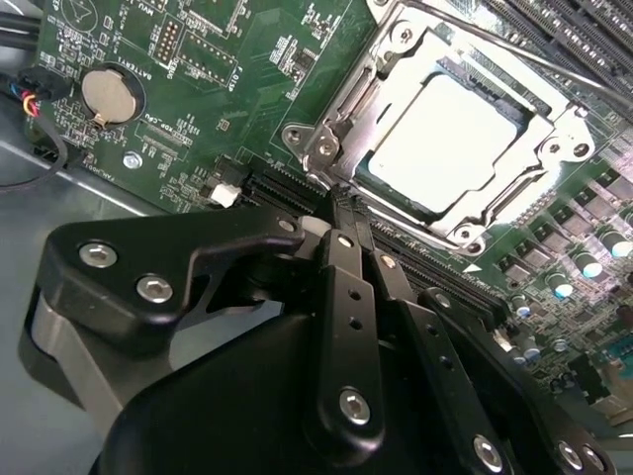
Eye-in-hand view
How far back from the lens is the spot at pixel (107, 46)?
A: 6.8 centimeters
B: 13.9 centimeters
B
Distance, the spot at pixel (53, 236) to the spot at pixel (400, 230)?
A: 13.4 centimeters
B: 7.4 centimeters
A
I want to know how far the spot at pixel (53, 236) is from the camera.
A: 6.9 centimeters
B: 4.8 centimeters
A
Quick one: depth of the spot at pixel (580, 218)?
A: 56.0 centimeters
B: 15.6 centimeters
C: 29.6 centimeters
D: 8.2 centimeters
B
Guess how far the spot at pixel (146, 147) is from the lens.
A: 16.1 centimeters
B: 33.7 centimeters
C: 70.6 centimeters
A
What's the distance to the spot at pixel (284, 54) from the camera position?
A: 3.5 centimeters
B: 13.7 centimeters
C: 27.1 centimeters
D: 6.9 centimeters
B
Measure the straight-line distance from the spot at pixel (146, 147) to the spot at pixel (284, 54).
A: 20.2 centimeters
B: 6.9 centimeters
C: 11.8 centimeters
B
